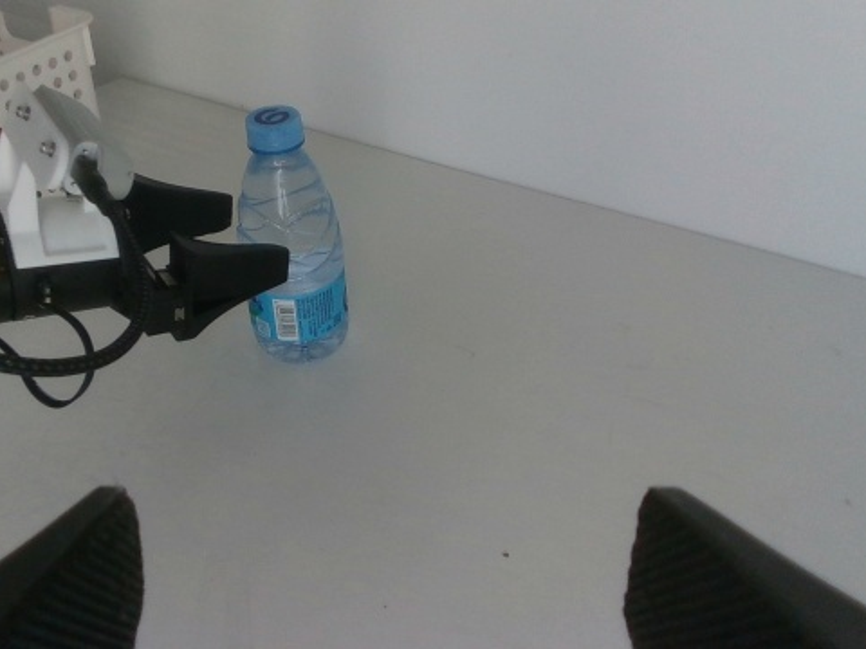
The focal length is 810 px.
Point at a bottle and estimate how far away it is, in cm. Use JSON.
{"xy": [285, 213], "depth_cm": 47.3}
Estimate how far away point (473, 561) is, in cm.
42.5
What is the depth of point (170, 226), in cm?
48.2
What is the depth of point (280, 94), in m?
0.809
